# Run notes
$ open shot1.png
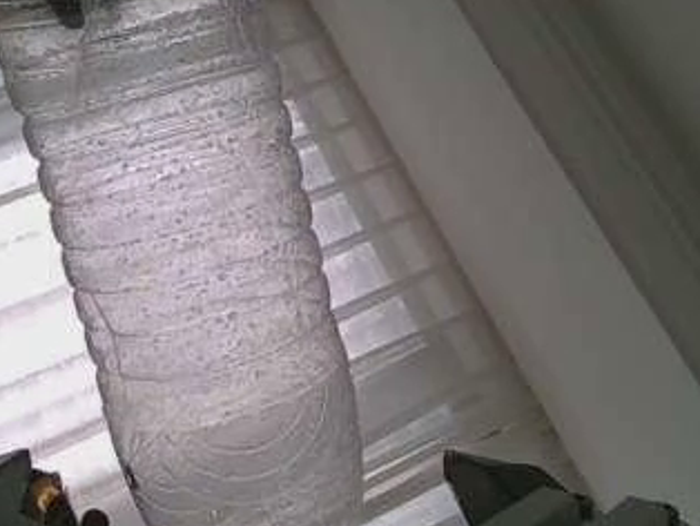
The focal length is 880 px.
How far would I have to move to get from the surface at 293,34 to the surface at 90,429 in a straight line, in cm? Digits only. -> 156
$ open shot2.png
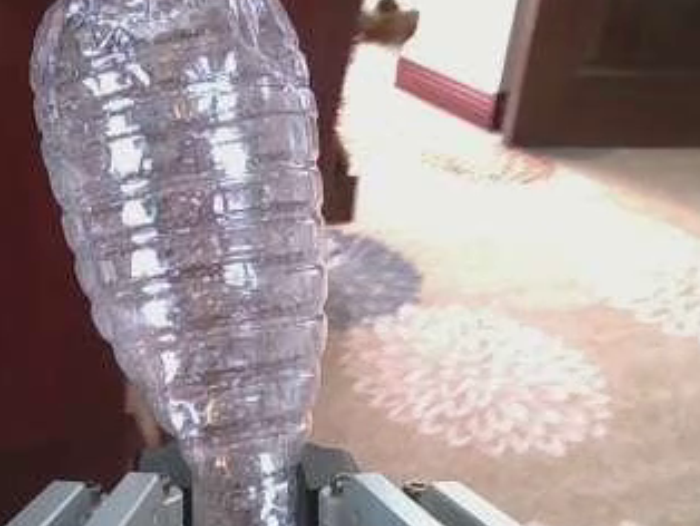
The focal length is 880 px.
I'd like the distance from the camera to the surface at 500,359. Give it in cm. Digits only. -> 115
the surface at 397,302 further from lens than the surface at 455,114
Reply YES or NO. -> NO
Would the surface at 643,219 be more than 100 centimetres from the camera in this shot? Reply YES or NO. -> YES
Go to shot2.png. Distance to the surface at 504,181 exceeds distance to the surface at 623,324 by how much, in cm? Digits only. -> 48
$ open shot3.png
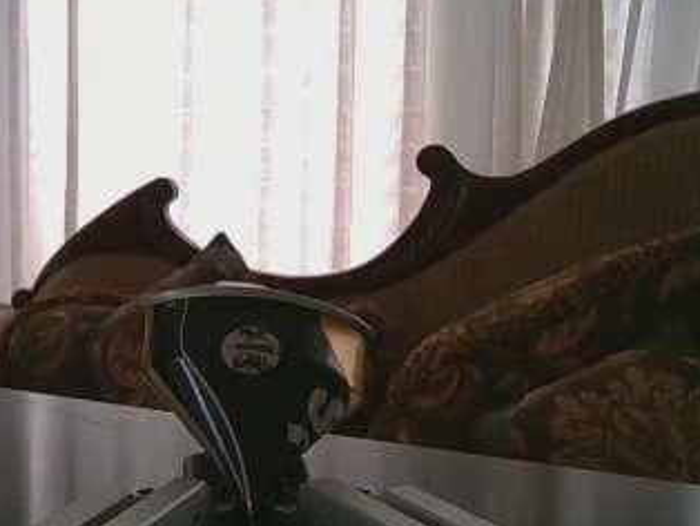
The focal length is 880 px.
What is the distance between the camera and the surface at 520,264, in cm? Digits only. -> 155
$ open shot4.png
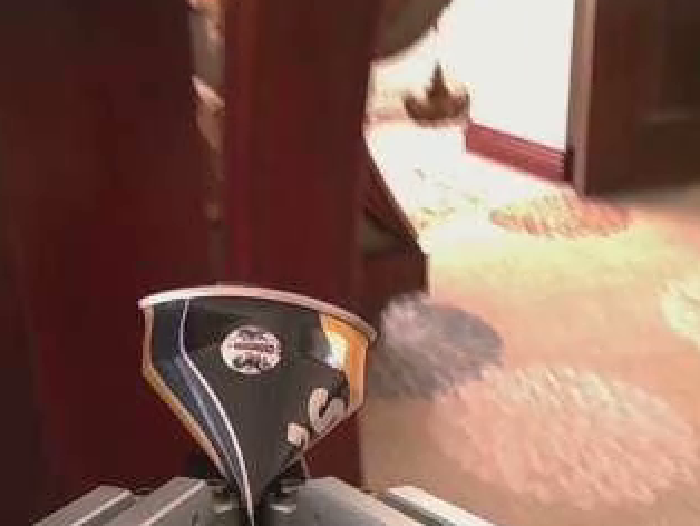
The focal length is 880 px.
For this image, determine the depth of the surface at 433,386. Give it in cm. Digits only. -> 128
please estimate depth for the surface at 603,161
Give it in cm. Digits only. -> 203
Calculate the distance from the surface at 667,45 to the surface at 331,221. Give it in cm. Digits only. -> 172
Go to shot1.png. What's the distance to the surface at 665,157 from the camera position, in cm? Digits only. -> 214
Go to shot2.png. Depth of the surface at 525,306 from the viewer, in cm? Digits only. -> 130
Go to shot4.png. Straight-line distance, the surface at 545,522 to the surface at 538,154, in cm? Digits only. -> 133
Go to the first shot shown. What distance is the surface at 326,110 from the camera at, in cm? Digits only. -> 305
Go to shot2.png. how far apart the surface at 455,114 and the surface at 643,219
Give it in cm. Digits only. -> 63
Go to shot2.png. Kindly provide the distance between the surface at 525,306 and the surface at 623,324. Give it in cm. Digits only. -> 13
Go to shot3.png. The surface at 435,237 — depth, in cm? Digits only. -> 165
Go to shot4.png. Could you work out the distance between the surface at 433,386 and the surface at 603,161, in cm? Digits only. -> 95
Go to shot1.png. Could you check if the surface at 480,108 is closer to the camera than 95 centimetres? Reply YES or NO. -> NO
